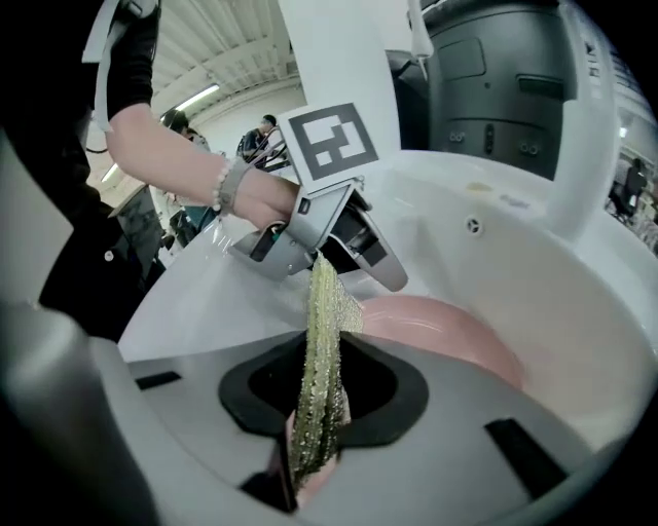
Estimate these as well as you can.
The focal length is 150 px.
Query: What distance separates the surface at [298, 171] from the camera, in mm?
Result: About 89 millimetres.
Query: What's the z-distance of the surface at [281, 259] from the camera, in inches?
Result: About 5.2 inches.
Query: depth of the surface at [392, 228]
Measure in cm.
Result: About 24.5 centimetres.
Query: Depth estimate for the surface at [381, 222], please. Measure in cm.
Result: About 24.2 centimetres.
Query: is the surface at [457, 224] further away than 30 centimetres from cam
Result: No.
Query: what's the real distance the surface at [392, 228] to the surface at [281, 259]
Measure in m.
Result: About 0.191 metres.
